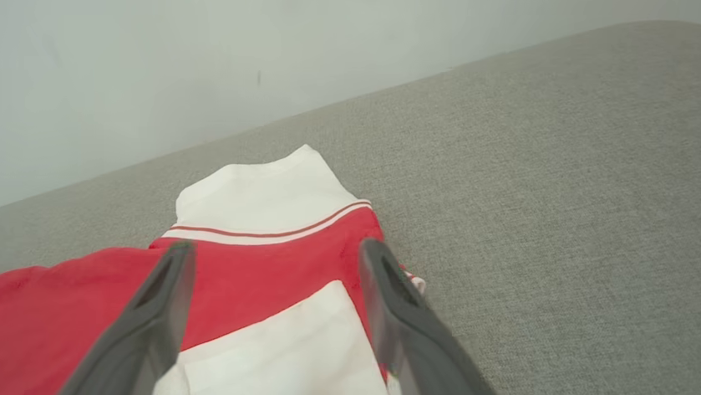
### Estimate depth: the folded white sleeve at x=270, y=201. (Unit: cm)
Somewhere near 29.5 centimeters.

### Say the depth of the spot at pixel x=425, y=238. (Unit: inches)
9.5 inches.

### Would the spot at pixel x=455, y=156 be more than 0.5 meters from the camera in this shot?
No.

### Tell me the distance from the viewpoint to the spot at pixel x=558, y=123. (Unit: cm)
Depth: 30.1 centimeters.

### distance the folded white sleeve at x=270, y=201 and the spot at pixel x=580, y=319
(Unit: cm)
Roughly 19.5 centimeters.

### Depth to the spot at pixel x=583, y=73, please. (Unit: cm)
34.9 centimeters.

